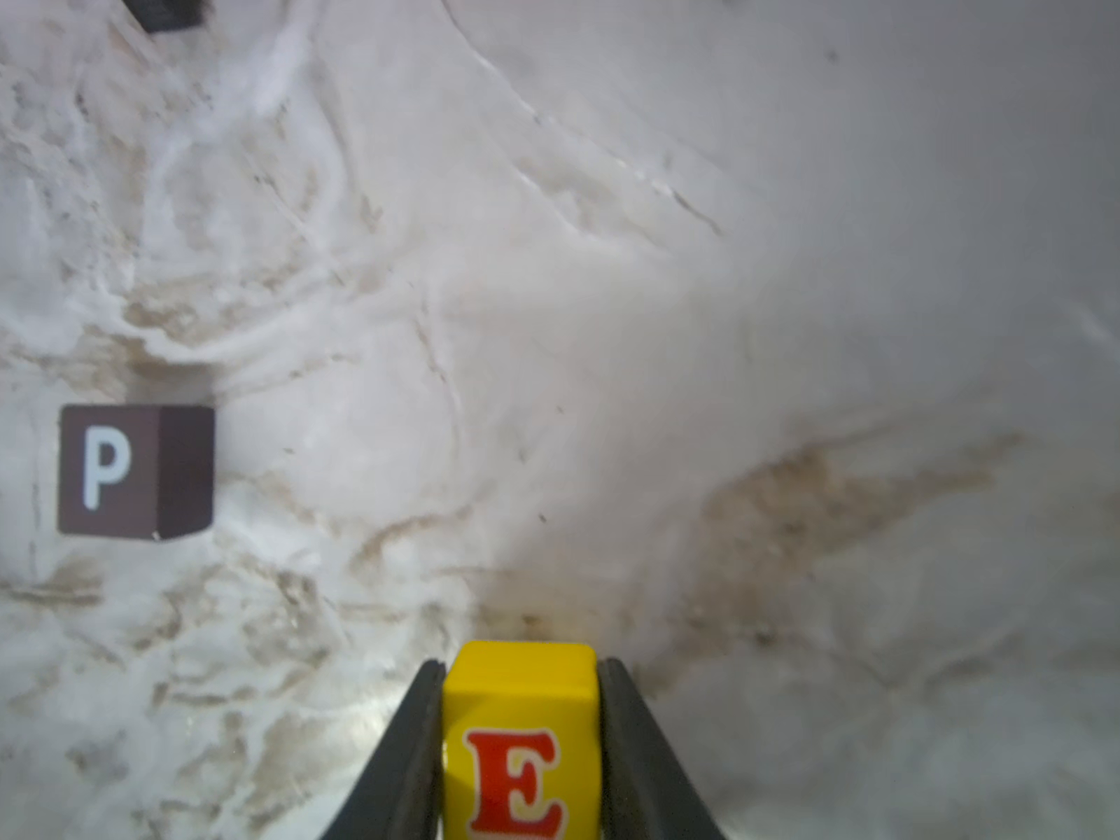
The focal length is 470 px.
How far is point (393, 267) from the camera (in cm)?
11.2
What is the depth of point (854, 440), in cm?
9.1
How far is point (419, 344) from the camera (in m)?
0.11
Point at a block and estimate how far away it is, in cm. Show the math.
Position in the image: (520, 689)
Edges: (443, 740), (599, 740)
Size in the image = 599 − 443 = 156 px
Actual size ≈ 2.5 cm
Depth = focal length × actual size / size in the image = 470 × 2.5 / 156 = 7.5 cm
